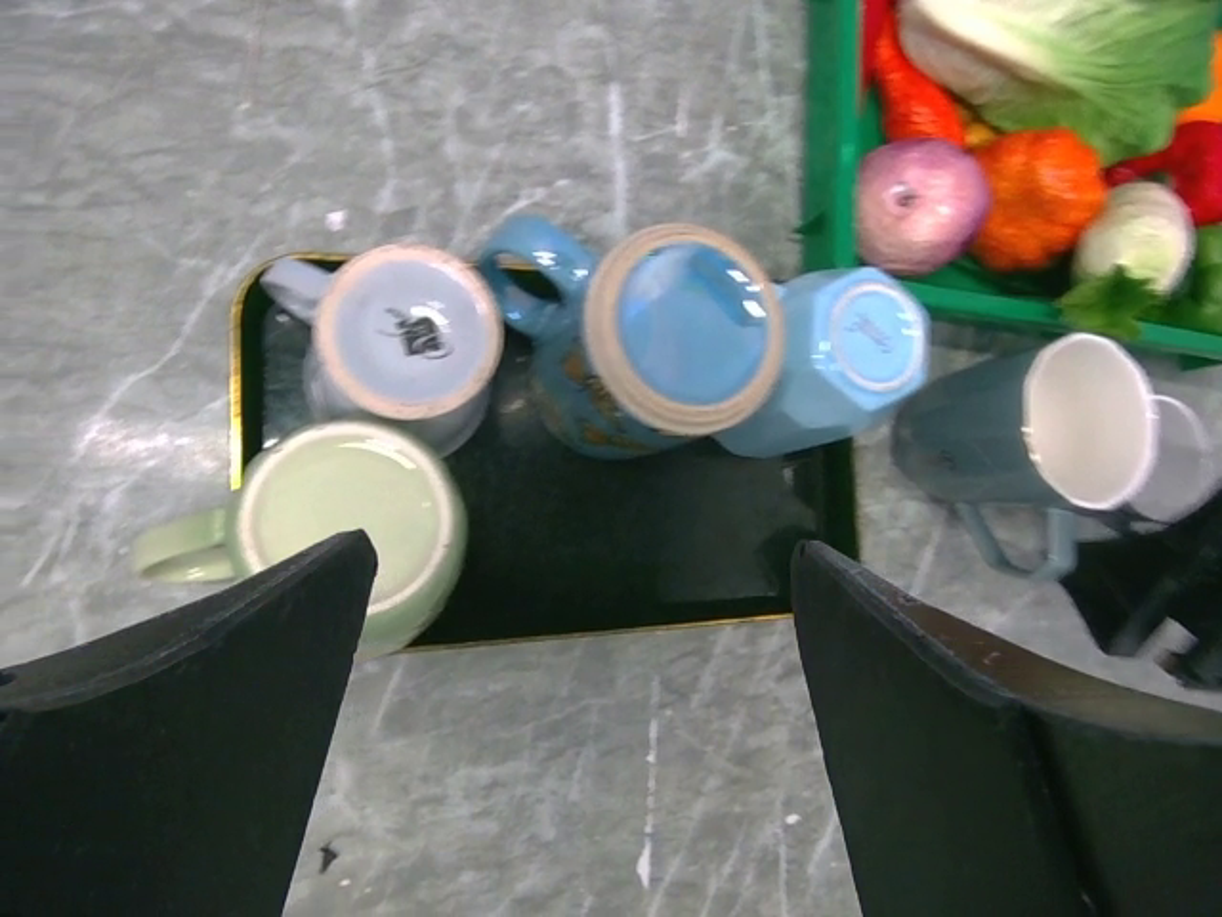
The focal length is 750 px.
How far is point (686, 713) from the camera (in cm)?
40.0
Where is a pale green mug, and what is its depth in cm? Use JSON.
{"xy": [340, 476], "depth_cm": 26.4}
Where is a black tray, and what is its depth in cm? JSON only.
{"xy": [673, 539], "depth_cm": 40.2}
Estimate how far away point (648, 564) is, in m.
0.397
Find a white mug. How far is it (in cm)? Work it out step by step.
Location: (409, 335)
Opposite edges: (353, 417), (401, 244)
Span in pixels = √((401 − 353)² + (417 − 244)²) = 180 px
True span ≈ 6.6 cm
Distance from the camera = focal length × true span / span in pixels = 750 × 6.6 / 180 = 27.5 cm
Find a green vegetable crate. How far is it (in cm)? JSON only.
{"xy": [842, 119], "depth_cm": 38.4}
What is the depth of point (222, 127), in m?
0.353
